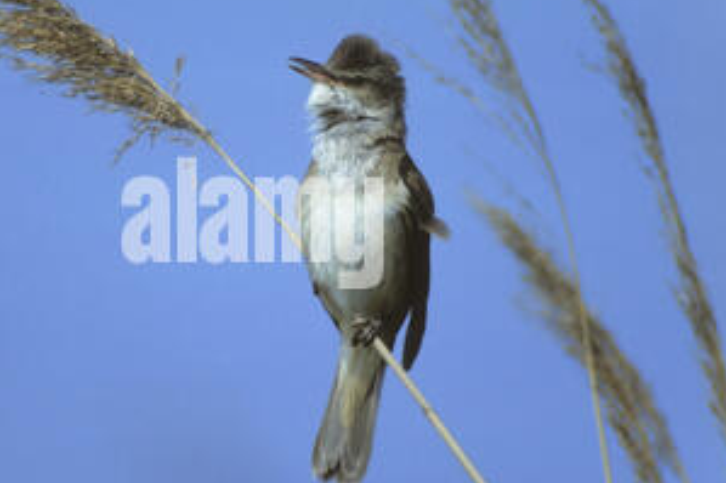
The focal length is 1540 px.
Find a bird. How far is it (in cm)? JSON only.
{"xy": [367, 219], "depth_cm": 62.0}
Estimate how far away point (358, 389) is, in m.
0.606
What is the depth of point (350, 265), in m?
0.628
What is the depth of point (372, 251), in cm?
62.4
